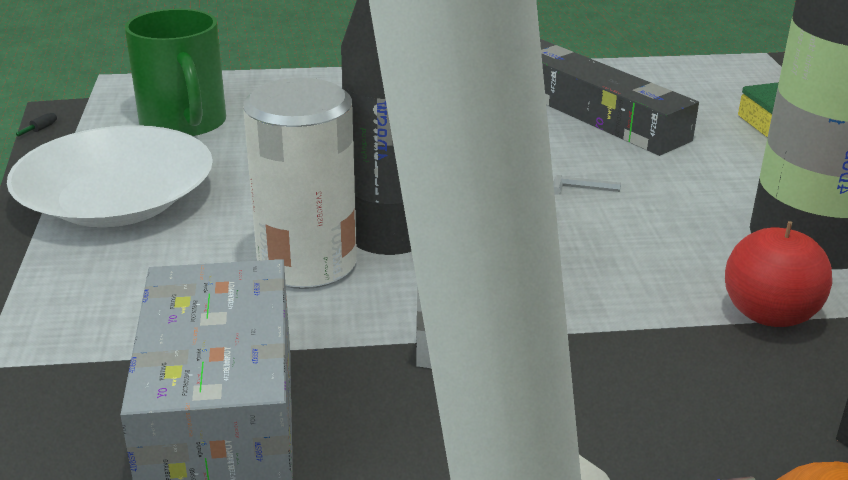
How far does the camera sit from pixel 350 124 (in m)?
0.628

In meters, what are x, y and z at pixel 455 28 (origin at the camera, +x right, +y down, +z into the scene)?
(0.007, -0.047, 0.230)

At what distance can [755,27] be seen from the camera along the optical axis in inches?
111.93

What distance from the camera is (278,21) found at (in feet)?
9.341

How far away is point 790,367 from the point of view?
1.973ft

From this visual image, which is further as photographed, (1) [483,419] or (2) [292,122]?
(2) [292,122]

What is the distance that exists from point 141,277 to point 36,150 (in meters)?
0.173

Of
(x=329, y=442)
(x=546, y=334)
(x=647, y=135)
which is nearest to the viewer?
(x=546, y=334)

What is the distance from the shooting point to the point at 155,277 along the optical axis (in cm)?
56.3

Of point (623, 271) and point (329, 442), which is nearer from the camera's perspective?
point (329, 442)

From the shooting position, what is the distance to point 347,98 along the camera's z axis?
2.057 ft

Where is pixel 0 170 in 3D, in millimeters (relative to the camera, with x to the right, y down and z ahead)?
(-858, -141, 2085)

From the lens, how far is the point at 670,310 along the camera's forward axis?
2.128 feet

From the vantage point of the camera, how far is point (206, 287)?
55.5 cm

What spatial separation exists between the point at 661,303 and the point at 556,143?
23.2 cm

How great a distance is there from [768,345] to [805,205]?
111 millimetres

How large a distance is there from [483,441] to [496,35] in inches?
4.57
